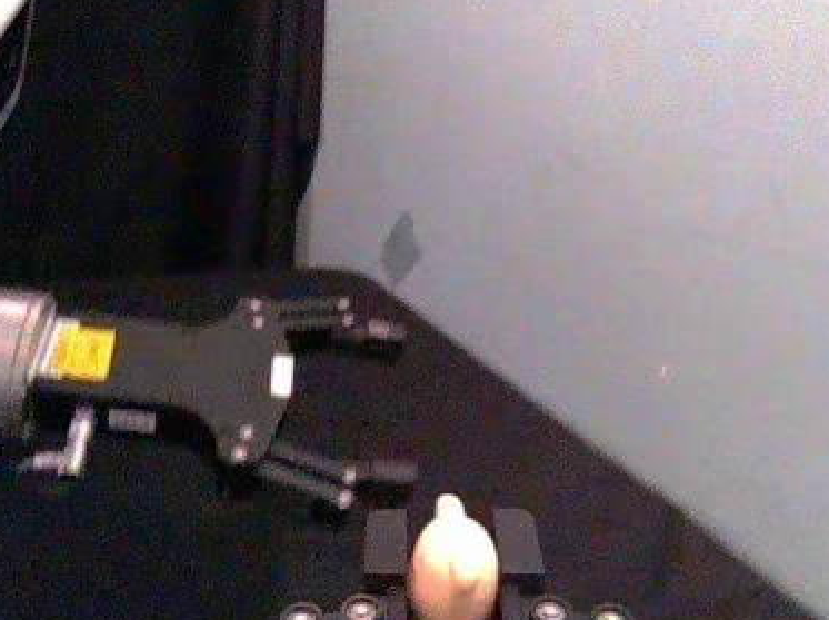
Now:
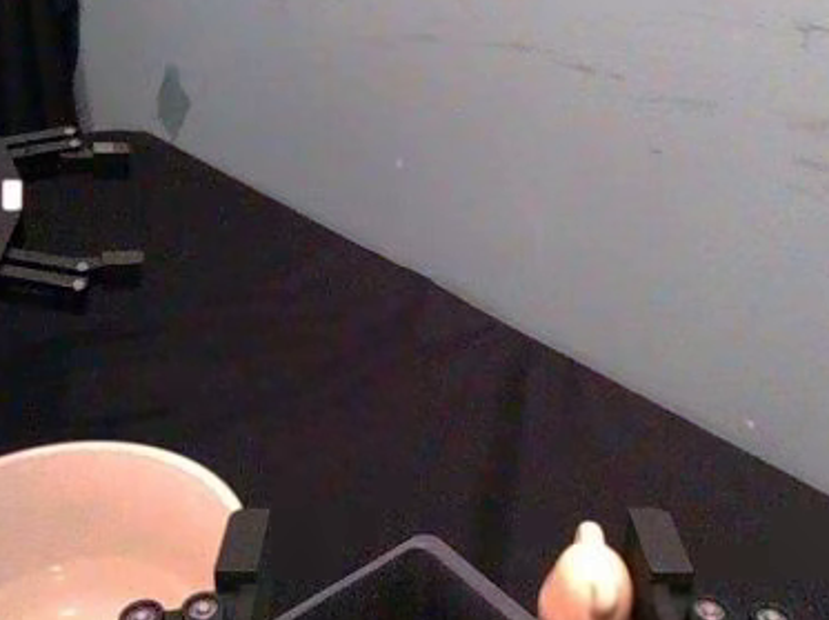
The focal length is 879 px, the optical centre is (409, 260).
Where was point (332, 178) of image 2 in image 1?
[572, 367]
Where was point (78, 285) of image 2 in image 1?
[344, 501]
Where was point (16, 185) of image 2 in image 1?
[287, 364]
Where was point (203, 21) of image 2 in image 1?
[450, 178]
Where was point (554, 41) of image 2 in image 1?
out of view
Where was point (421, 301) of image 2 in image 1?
[673, 534]
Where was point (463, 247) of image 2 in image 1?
[729, 479]
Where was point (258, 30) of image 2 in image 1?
[512, 197]
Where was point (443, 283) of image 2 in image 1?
[696, 513]
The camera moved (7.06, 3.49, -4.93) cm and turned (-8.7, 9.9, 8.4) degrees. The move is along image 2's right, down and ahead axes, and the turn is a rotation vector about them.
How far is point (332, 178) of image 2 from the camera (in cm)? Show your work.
Same point in image 1: (572, 367)
Lens distortion: small
Without the rotation = (572, 367) rotated by (8.7, -9.9, -8.4) degrees = (422, 219)
Parallax in x = 422 - 332 = 90 px
Pixels from centre = 422 - 409 = 13 px
Depth = (focal length * move right - pixels from centre * move ahead) / parallax = (879 * 7.06 - 13 * (-4.93)) / 90 = (6205.74 - (-64.09)) / 90 = 6269.83 / 90 = 69.7 cm
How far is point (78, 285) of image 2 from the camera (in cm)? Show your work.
Same point in image 1: (344, 501)
Lens distortion: small
Without the rotation = (344, 501) rotated by (8.7, -9.9, -8.4) degrees = (219, 384)
Parallax in x = 219 - 78 = 141 px
Pixels from centre = 219 - 409 = -190 px
Depth = (focal length * move right - pixels from centre * move ahead) / parallax = (879 * 7.06 - (-190) * (-4.93)) / 141 = (6205.74 - 936.7) / 141 = 5269.04 / 141 = 37.4 cm
